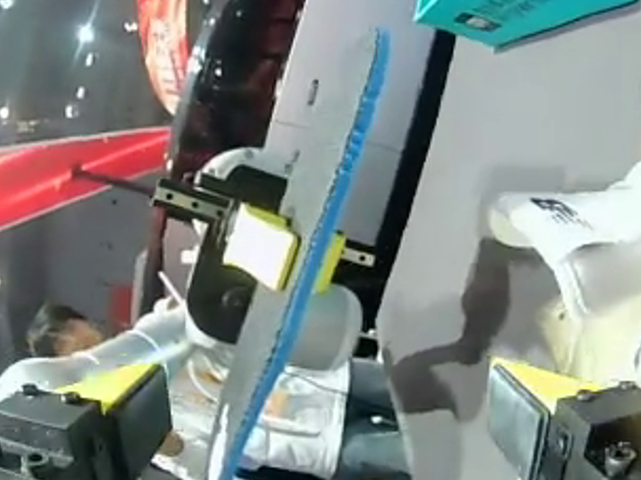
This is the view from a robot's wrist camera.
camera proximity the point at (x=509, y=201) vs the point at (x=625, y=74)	the point at (x=509, y=201)
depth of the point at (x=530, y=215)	0.14 m
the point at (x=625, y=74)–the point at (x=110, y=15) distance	5.92 m
